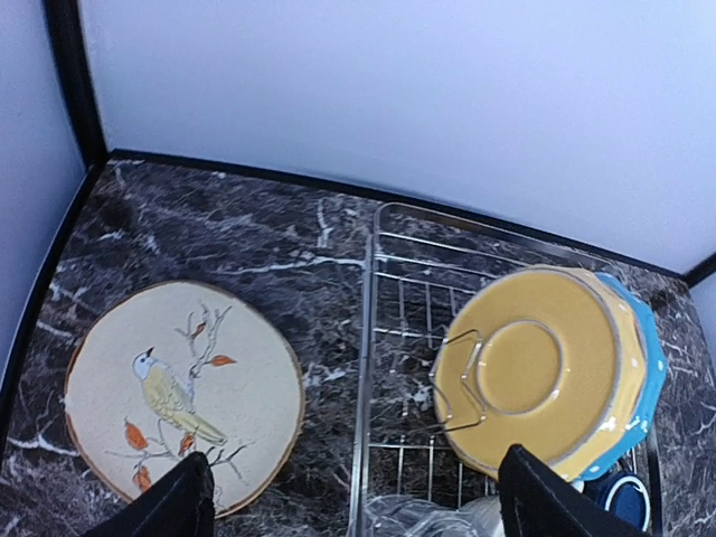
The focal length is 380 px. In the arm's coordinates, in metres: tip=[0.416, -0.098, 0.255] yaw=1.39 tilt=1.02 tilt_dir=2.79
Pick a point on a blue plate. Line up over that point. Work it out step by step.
Blue plate: pixel (640, 424)
Spot straight below the gripper: (281, 484)
Error right in the picture ≈ 0.236 m
Error up in the picture ≈ 0.013 m
Picture right, in the arm's axes = (cos(yaw), sin(yaw)) = (cos(1.39), sin(1.39)) = (0.180, 0.984)
Picture up, in the arm's axes = (-sin(yaw), cos(yaw)) = (-0.984, 0.180)
Move = error right × picture right + error up × picture up = 0.236 × (0.180, 0.984) + 0.013 × (-0.984, 0.180) = (0.030, 0.235) m
Target = tip + move = (0.416, -0.098) + (0.030, 0.235) = (0.446, 0.137) m
Distance to move = √(0.030² + 0.235²) = 0.237 m
Already lined up (within 0.02 m)? 0.237 ≥ 0.02, so no
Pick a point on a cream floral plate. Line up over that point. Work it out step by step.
Cream floral plate: pixel (182, 371)
Spot straight below the gripper: (281, 484)
Error right in the picture ≈ -0.091 m
Error up in the picture ≈ 0.084 m
Picture right, in the arm's axes = (cos(yaw), sin(yaw)) = (cos(1.39), sin(1.39)) = (0.180, 0.984)
Picture up, in the arm's axes = (-sin(yaw), cos(yaw)) = (-0.984, 0.180)
Move = error right × picture right + error up × picture up = -0.091 × (0.180, 0.984) + 0.084 × (-0.984, 0.180) = (-0.099, -0.074) m
Target = tip + move = (0.416, -0.098) + (-0.099, -0.074) = (0.317, -0.172) m
Distance to move = √((-0.099)² + (-0.074)²) = 0.124 m
Already lined up (within 0.02 m)? 0.124 ≥ 0.02, so no
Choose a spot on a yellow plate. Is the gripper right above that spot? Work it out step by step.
Yellow plate: pixel (555, 388)
Spot straight below the gripper: (281, 484)
Error right in the picture ≈ 0.180 m
Error up in the picture ≈ 0.054 m
Picture right, in the arm's axes = (cos(yaw), sin(yaw)) = (cos(1.39), sin(1.39)) = (0.180, 0.984)
Picture up, in the arm's axes = (-sin(yaw), cos(yaw)) = (-0.984, 0.180)
Move = error right × picture right + error up × picture up = 0.180 × (0.180, 0.984) + 0.054 × (-0.984, 0.180) = (-0.021, 0.187) m
Target = tip + move = (0.416, -0.098) + (-0.021, 0.187) = (0.395, 0.089) m
Distance to move = √((-0.021)² + 0.187²) = 0.188 m
Lined up (within 0.02 m)? 0.188 ≥ 0.02, so no
